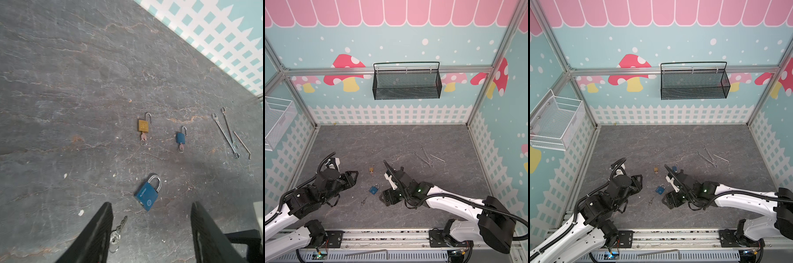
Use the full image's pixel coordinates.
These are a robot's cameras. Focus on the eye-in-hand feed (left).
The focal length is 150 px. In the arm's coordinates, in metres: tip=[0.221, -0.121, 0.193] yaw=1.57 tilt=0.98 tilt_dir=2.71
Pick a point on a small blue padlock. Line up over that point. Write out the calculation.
Small blue padlock: at (180, 138)
Going straight down, the gripper lands at: (89, 199)
Gap right in the image ≈ 0.205 m
Gap up in the image ≈ 0.131 m
Image right, in the arm's axes = (cos(yaw), sin(yaw)) = (cos(1.57), sin(1.57)) = (0.001, 1.000)
Image up, in the arm's axes = (-sin(yaw), cos(yaw)) = (-1.000, 0.001)
Move = gap right × image right + gap up × image up = 0.205 × (0.001, 1.000) + 0.131 × (-1.000, 0.001) = (-0.131, 0.205) m
Target = tip + move = (0.221, -0.121) + (-0.131, 0.205) = (0.090, 0.084) m
Distance to move = √((-0.131)² + 0.205²) = 0.243 m
Lined up before moving (within 0.02 m)? 0.243 ≥ 0.02, so no
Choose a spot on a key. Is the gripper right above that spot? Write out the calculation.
Key: at (118, 229)
Going straight down, the gripper lands at: (89, 199)
Gap right in the image ≈ 0.054 m
Gap up in the image ≈ -0.044 m
Image right, in the arm's axes = (cos(yaw), sin(yaw)) = (cos(1.57), sin(1.57)) = (0.001, 1.000)
Image up, in the arm's axes = (-sin(yaw), cos(yaw)) = (-1.000, 0.001)
Move = gap right × image right + gap up × image up = 0.054 × (0.001, 1.000) + (-0.044) × (-1.000, 0.001) = (0.044, 0.054) m
Target = tip + move = (0.221, -0.121) + (0.044, 0.054) = (0.265, -0.067) m
Distance to move = √(0.044² + 0.054²) = 0.070 m
Lined up (within 0.02 m)? 0.070 ≥ 0.02, so no
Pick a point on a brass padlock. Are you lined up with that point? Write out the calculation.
Brass padlock: at (143, 126)
Going straight down, the gripper lands at: (89, 199)
Gap right in the image ≈ 0.093 m
Gap up in the image ≈ 0.138 m
Image right, in the arm's axes = (cos(yaw), sin(yaw)) = (cos(1.57), sin(1.57)) = (0.001, 1.000)
Image up, in the arm's axes = (-sin(yaw), cos(yaw)) = (-1.000, 0.001)
Move = gap right × image right + gap up × image up = 0.093 × (0.001, 1.000) + 0.138 × (-1.000, 0.001) = (-0.138, 0.093) m
Target = tip + move = (0.221, -0.121) + (-0.138, 0.093) = (0.083, -0.028) m
Distance to move = √((-0.138)² + 0.093²) = 0.166 m
Lined up (within 0.02 m)? 0.166 ≥ 0.02, so no
